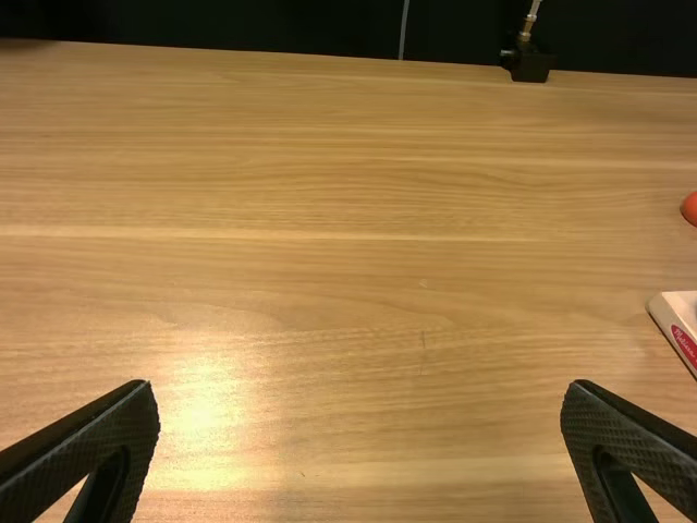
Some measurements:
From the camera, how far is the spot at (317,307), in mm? approx. 261 mm
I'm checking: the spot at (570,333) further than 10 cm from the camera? yep
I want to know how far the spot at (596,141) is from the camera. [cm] approx. 44.7 cm
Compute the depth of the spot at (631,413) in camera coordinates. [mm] approx. 69 mm
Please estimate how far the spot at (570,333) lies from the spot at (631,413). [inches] approx. 8.4 in
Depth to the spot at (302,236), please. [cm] approx. 30.6 cm
